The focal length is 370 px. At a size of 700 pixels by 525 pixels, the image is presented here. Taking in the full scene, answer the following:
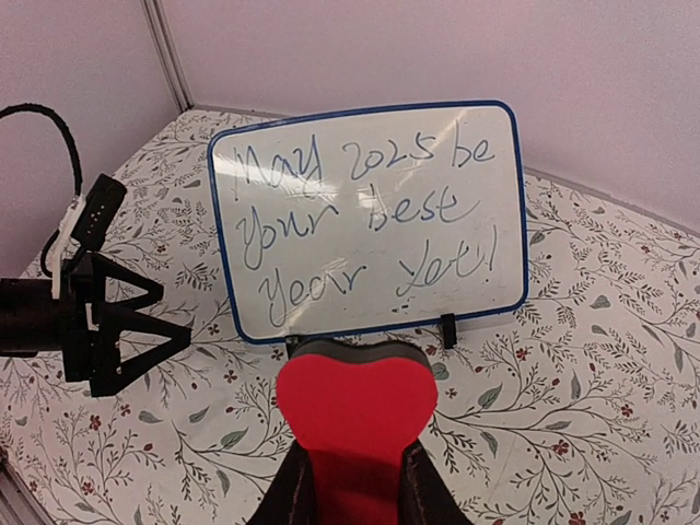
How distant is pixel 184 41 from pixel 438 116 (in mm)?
622

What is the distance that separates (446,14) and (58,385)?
703 millimetres

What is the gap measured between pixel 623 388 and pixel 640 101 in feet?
1.226

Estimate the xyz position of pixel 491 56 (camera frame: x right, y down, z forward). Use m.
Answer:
(0.193, -0.282, 0.439)

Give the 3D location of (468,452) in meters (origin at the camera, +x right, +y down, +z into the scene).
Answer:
(0.106, 0.173, 0.296)

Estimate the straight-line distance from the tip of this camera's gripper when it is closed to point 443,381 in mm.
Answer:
271

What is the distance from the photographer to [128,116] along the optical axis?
0.656 metres

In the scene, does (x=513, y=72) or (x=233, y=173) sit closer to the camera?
(x=233, y=173)

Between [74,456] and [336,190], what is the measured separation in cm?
41.0

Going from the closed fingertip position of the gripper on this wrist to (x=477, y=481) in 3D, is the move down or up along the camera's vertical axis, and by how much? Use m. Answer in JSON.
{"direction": "down", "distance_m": 0.144}

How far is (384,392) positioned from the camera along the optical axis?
82 millimetres

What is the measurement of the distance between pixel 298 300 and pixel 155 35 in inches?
27.17

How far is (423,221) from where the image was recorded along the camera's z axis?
0.340 meters

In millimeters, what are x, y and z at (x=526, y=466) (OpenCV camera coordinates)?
(160, 188, 280)

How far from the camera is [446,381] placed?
0.341 m

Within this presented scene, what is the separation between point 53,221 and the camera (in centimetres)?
55.9

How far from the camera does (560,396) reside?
0.317m

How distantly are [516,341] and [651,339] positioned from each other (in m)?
0.183

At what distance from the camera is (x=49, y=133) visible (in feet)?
1.637

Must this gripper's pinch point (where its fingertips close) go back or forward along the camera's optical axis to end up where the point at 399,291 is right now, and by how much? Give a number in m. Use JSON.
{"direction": "forward", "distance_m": 0.258}

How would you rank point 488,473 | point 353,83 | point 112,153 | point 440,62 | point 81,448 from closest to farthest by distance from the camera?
point 488,473, point 81,448, point 440,62, point 353,83, point 112,153

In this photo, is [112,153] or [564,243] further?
[112,153]

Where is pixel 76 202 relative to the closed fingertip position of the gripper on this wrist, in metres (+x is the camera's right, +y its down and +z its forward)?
(-0.192, -0.092, 0.114)

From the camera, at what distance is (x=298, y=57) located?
22.61 inches

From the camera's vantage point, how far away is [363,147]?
327mm

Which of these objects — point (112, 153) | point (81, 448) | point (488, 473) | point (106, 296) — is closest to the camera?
point (488, 473)

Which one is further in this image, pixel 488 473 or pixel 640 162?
pixel 640 162
